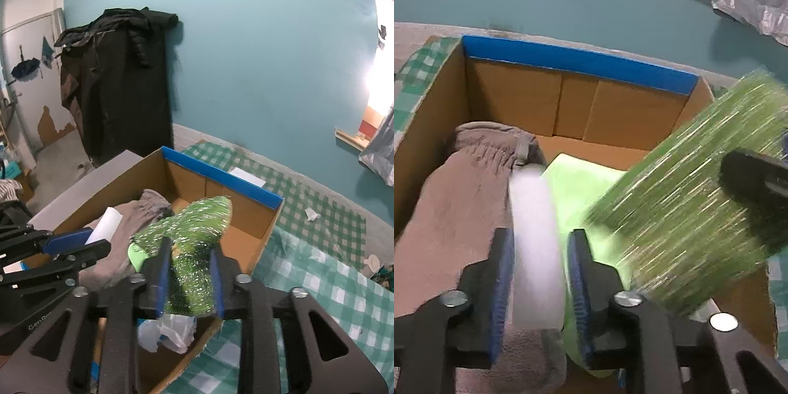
Give me the depth of the grey-brown garment at (455,220). Reply in plain English.
Answer:
Its depth is about 7.1 inches.
What's the additional depth of the spot at pixel (499,55) compared with the spot at pixel (433,185)? Reply in plain English.
Answer:
Estimated 2.6 inches.
Estimate the camera's range to the open cardboard box at (575,100). Reply in plain English.
Answer:
I'd estimate 11.8 inches.
What is the distance between the camera and the bright green cloth at (581,178)? Reply in plain English.
Answer:
Its depth is about 9.1 inches.
Give me the range from the camera to the spot at pixel (484,129). Reply in plain English.
Answer:
I'd estimate 9.2 inches.
The spot at pixel (726,195) closer than 3 inches to the lens?
Answer:
No
